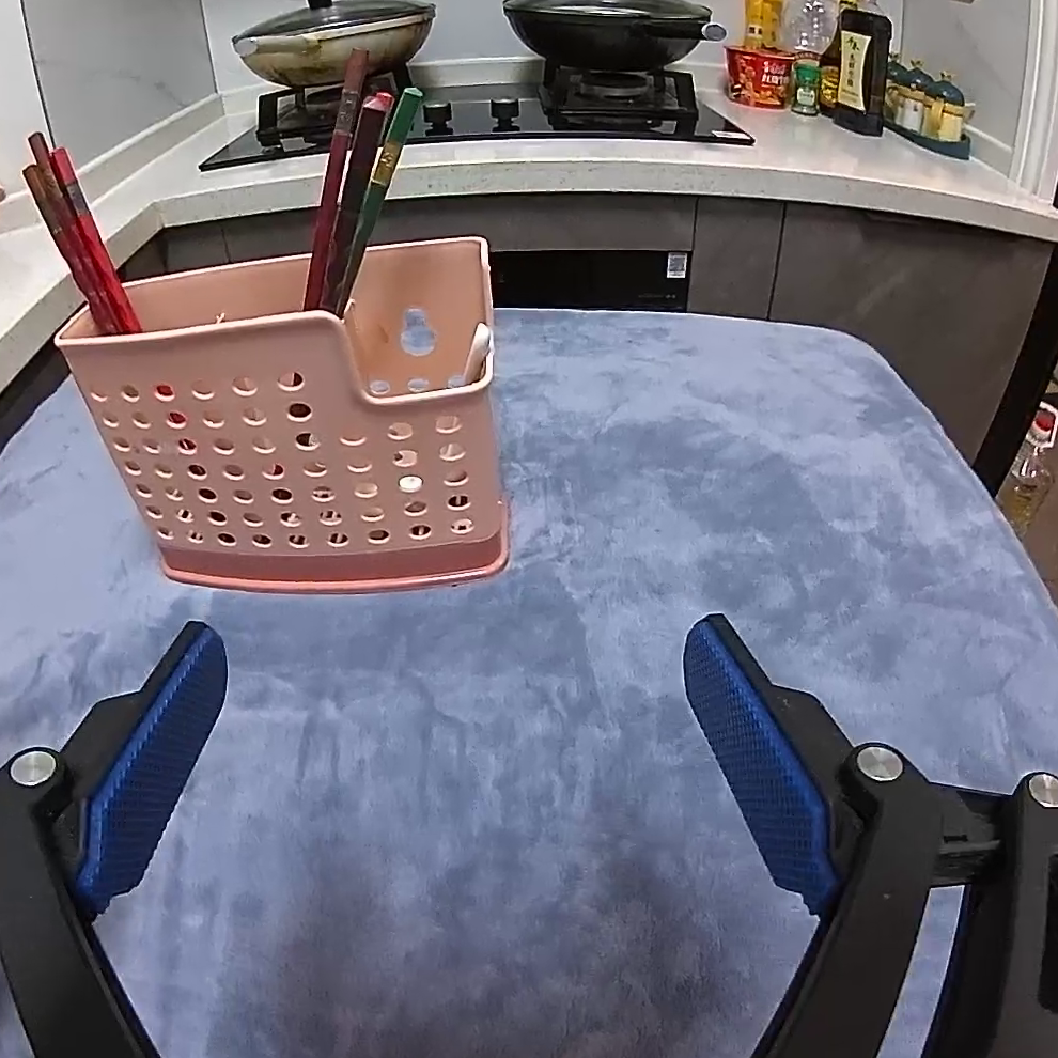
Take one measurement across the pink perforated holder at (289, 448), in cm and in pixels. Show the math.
Actual size: about 15.8 cm
Edges: (268, 259), (302, 591)
Apparent size = sqrt((302 - 268)^2 + (591 - 259)^2) = 334 px
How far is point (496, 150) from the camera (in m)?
0.73
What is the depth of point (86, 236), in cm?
26.5
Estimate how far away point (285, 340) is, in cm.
23.1
